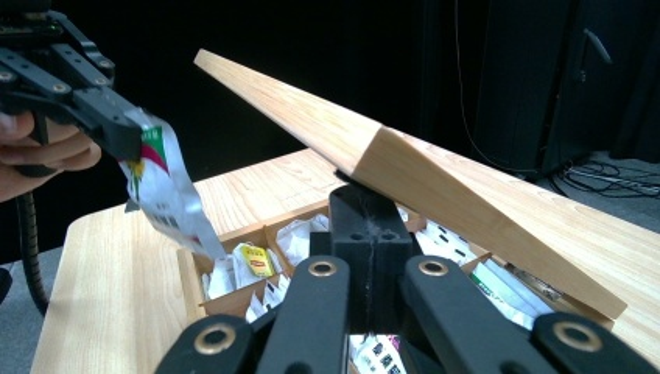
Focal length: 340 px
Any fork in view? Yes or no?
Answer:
no
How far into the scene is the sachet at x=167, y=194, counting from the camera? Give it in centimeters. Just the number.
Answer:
16.6
